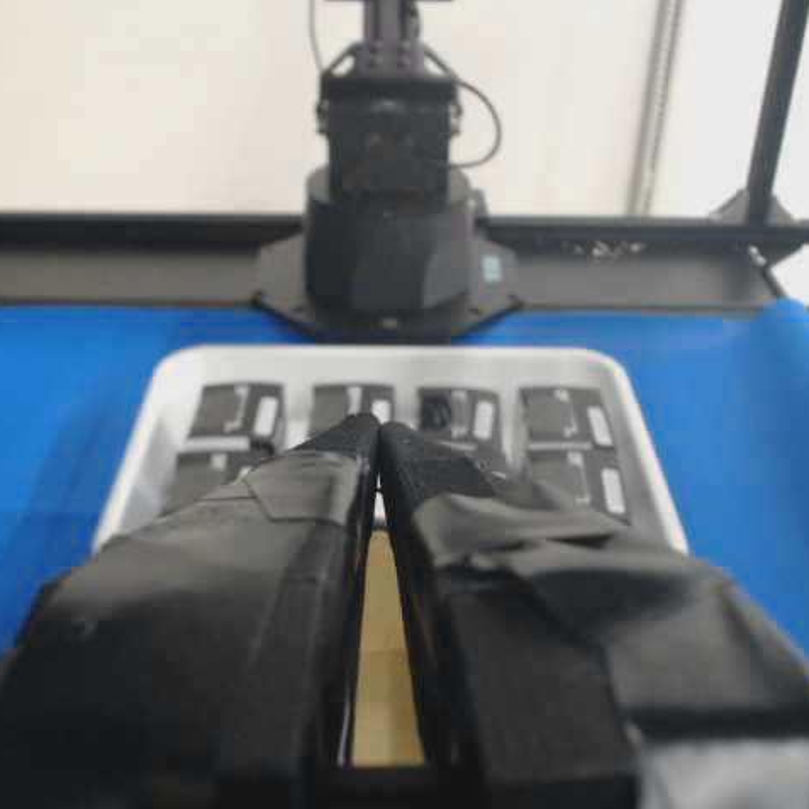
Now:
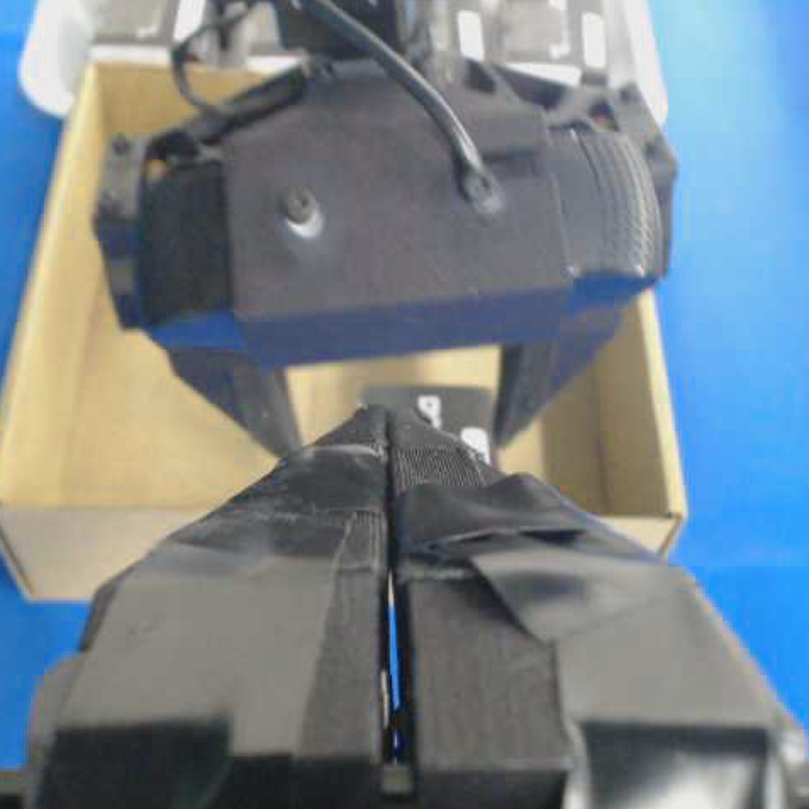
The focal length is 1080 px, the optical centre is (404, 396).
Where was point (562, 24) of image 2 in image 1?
[582, 478]
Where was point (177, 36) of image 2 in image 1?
hidden
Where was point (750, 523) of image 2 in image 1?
out of view
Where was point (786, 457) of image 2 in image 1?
out of view
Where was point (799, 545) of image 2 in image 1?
out of view
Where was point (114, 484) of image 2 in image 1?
out of view
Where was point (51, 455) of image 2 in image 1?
out of view
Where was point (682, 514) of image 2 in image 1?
out of view
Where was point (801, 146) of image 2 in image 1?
out of view
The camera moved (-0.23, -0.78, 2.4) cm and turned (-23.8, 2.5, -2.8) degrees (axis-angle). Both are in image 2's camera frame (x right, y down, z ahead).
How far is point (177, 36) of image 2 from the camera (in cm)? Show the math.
In image 1: hidden, so can't triangulate
Depth by eye ≈ 45.2 cm
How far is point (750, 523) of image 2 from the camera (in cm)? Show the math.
In image 1: out of view, so can't triangulate
Depth by eye ≈ 41.3 cm
